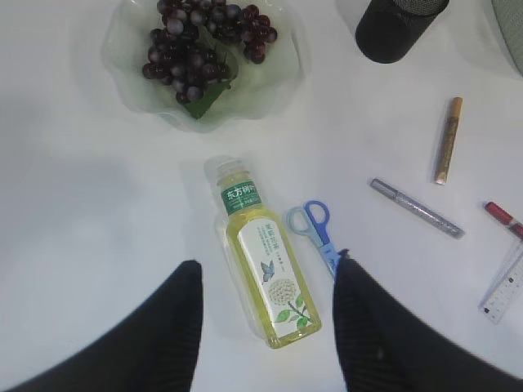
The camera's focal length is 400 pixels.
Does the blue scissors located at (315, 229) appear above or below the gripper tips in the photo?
above
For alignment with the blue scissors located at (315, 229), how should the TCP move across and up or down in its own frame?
right: 6.0 cm, then down: 15.5 cm
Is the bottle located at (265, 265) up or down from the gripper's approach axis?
down
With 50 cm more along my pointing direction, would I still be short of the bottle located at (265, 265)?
no
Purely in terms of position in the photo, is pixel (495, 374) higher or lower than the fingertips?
lower
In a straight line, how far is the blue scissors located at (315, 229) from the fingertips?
37.2 cm
